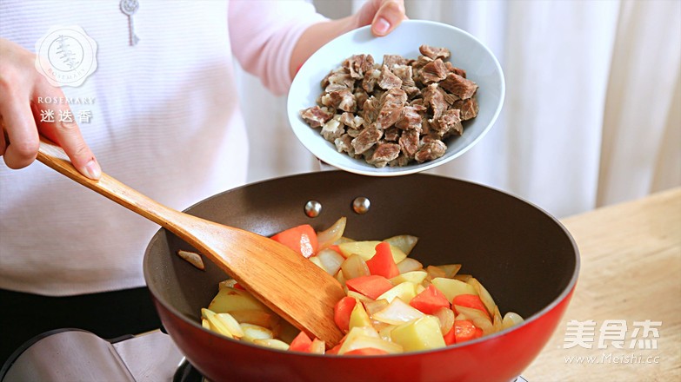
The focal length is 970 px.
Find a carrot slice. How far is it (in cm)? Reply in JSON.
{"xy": [299, 240], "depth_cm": 82.9}
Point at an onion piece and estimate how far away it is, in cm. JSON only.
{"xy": [397, 312], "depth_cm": 71.2}
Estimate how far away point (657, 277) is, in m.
0.910
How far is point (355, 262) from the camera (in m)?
0.798
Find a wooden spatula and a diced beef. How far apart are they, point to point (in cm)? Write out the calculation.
Wooden spatula: at (233, 253), depth ≈ 75.0 cm
Diced beef: at (394, 108), depth ≈ 79.1 cm
Gap in the image plane ≈ 17.1 cm
Depth gap = 79.1 - 75.0 = 4.1 cm
Distance = sqrt(gap in the image plane^2 + depth gap^2) = sqrt(17.1^2 + 4.1^2) = 17.6 cm
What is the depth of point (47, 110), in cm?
71.8
